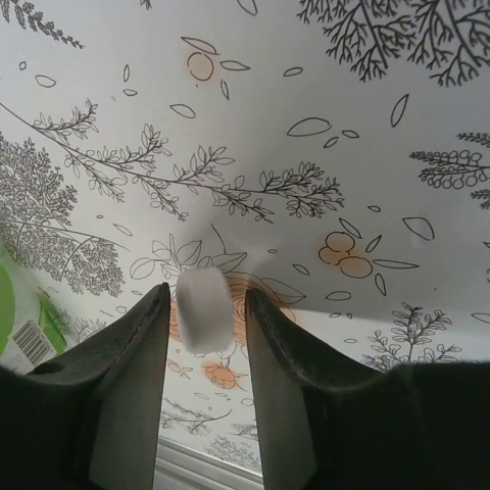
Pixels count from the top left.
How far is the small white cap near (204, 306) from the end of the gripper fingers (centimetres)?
0.4 cm away.
